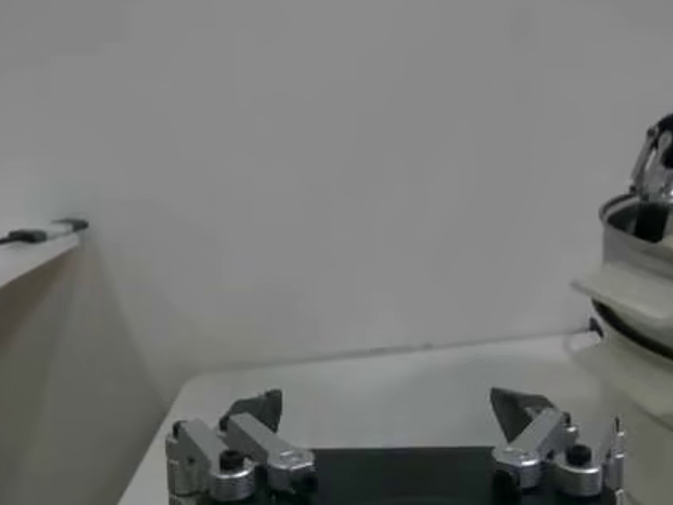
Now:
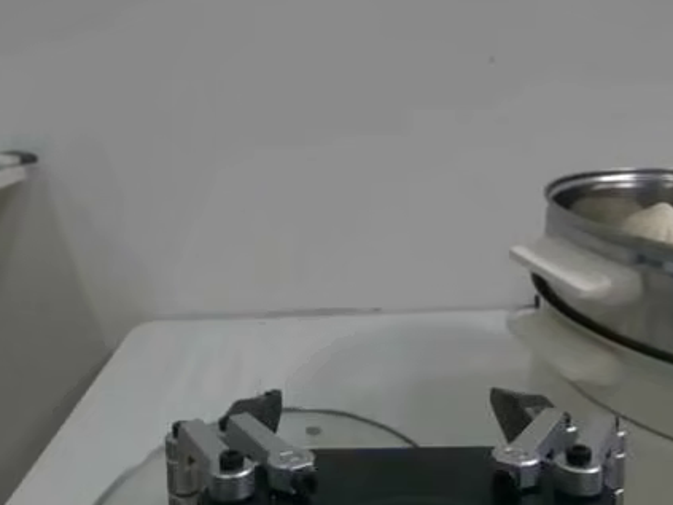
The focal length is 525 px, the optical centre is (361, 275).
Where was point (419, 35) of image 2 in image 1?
[448, 69]
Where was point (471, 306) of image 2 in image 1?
[525, 333]
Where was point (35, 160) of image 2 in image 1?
[86, 226]
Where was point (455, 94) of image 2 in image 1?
[490, 122]
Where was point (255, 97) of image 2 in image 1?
[291, 145]
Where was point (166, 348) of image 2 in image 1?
[221, 399]
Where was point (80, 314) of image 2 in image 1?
[135, 371]
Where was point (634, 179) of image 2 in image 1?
out of view
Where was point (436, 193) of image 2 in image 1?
[479, 222]
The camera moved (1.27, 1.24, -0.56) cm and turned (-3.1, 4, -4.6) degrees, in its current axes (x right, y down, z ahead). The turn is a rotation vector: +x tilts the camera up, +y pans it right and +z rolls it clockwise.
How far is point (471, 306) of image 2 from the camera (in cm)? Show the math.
Same point in image 1: (525, 333)
Lens distortion: small
Without the rotation = (525, 333) rotated by (3.1, -4, 4.6) degrees = (481, 315)
Shift in x = 481 - 471 = 10 px
Pixels from centre = 481 - 361 = 120 px
Depth = (focal length * move right - pixels from centre * move ahead) / shift = (525 * 1.27 - 120 * (-0.56)) / 10 = (666.75 - (-67.2)) / 10 = 733.95 / 10 = 73.4 cm
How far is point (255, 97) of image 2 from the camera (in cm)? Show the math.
Same point in image 1: (291, 145)
Lens distortion: small
Without the rotation = (291, 145) rotated by (3.1, -4, 4.6) degrees = (264, 106)
Shift in x = 264 - 255 = 9 px, too small to triangulate
Depth by eye: about 61.1 cm
